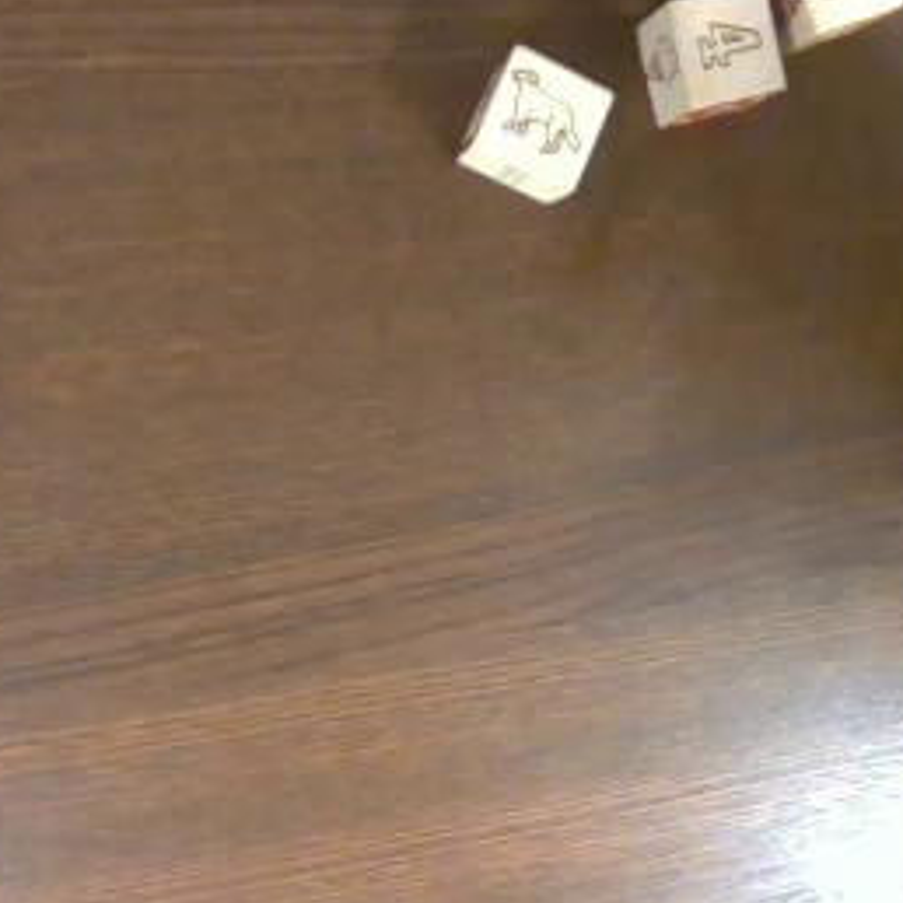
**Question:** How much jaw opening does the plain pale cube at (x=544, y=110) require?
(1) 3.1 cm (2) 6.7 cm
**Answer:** (1)

